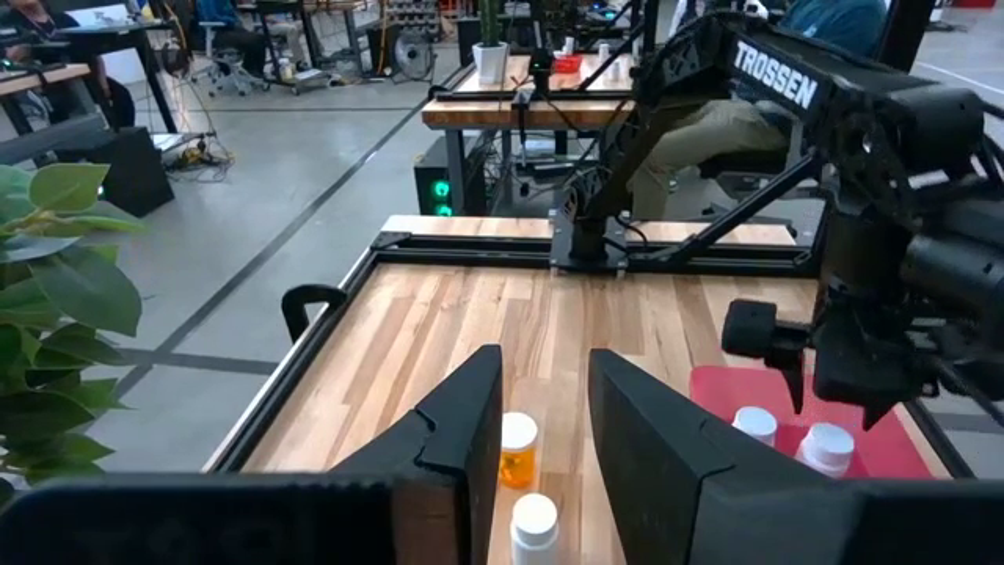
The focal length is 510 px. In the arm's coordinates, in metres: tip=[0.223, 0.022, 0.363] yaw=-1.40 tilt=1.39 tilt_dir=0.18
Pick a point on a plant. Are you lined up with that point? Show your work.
Plant: at (47, 298)
Where the gripper would land, going straight down: below the image
Offset right in the image ~ -0.160 m
Offset up in the image ~ 0.054 m
Image right, in the arm's axes = (cos(yaw), sin(yaw)) = (cos(-1.40), sin(-1.40)) = (0.170, -0.985)
Image up, in the arm's axes = (-sin(yaw), cos(yaw)) = (0.985, 0.170)
Move = offset right * image right + offset up * image up = -0.160 * (0.170, -0.985) + 0.054 * (0.985, 0.170) = (0.026, 0.167) m
Goal = tip + move = (0.223, 0.022) + (0.026, 0.167) = (0.249, 0.189) m
Distance to move = sqrt(0.026**2 + 0.167**2) = 0.169 m
Lined up (within 0.02 m)? 0.169 >= 0.02, so no
